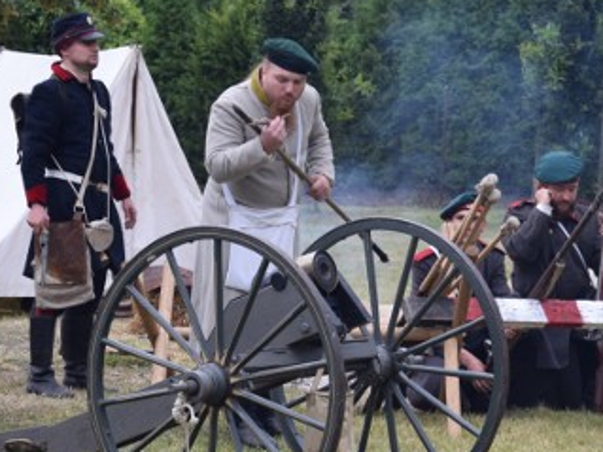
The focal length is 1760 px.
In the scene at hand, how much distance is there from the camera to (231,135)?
19.4ft

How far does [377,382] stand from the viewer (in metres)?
5.01

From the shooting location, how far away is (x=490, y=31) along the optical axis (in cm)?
2417

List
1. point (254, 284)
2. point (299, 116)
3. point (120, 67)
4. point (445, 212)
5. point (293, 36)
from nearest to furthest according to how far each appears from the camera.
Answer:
point (254, 284)
point (299, 116)
point (445, 212)
point (120, 67)
point (293, 36)

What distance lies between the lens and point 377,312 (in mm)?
5106

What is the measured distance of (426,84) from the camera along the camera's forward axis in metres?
23.9

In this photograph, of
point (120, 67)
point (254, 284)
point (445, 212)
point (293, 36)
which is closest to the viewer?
point (254, 284)

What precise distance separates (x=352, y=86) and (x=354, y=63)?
493 millimetres

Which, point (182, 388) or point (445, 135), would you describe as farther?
point (445, 135)

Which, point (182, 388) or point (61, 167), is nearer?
point (182, 388)

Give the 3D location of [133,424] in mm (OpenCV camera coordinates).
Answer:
(-462, 545, 4860)

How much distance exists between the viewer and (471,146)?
23550mm

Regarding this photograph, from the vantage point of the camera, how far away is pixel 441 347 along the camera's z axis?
6.79 m

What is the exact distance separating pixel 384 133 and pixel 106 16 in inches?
239

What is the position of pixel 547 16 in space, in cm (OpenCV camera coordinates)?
(332, -284, 2371)

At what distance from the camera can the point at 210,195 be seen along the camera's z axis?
6243 millimetres

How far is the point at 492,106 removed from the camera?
2358 cm

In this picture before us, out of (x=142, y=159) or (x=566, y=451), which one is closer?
(x=566, y=451)

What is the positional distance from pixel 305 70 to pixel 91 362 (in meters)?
1.38

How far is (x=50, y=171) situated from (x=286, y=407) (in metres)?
2.73

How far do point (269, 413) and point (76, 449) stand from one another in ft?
2.98

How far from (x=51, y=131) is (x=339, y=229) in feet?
8.07

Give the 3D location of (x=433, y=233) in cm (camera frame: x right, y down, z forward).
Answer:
(35, 2, 471)
